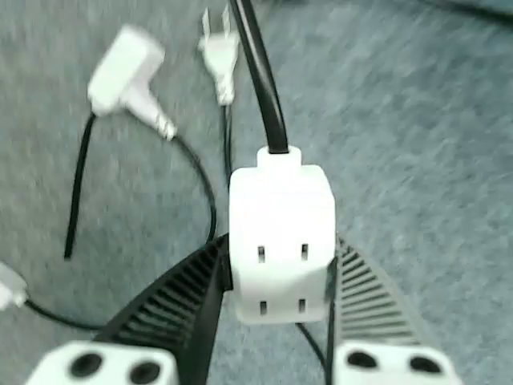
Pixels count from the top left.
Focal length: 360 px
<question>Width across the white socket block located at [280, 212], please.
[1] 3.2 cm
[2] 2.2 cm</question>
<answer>[1] 3.2 cm</answer>
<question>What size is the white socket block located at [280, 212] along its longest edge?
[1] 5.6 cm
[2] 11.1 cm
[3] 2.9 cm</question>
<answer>[1] 5.6 cm</answer>
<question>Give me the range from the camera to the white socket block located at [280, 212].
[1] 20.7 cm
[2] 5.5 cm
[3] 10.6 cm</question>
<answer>[3] 10.6 cm</answer>
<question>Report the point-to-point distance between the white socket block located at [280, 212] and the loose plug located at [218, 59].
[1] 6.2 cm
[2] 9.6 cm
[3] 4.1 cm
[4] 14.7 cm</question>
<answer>[4] 14.7 cm</answer>
